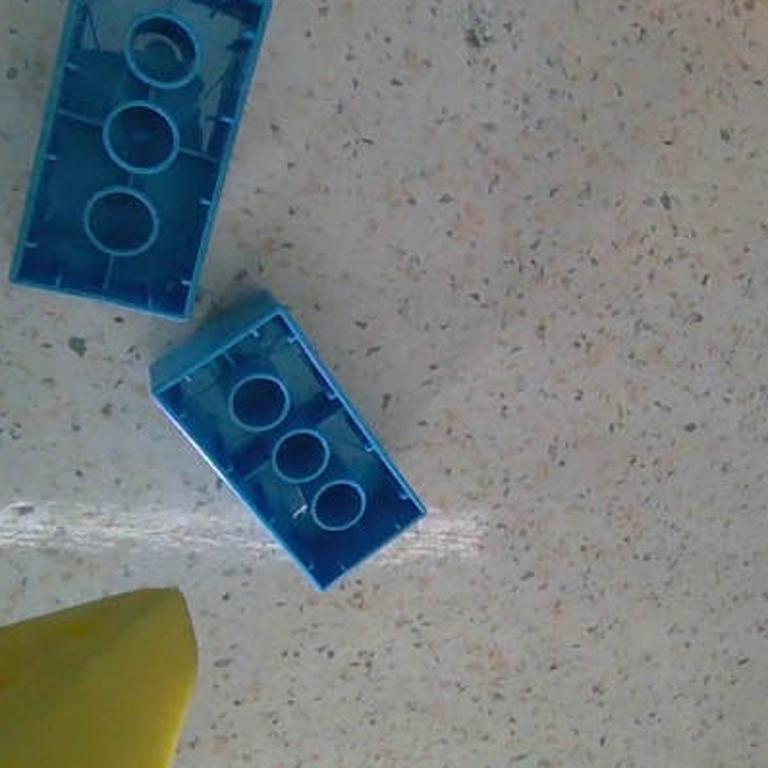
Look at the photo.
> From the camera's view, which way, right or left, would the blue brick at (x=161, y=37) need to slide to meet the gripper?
right
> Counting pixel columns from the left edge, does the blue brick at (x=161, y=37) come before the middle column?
yes
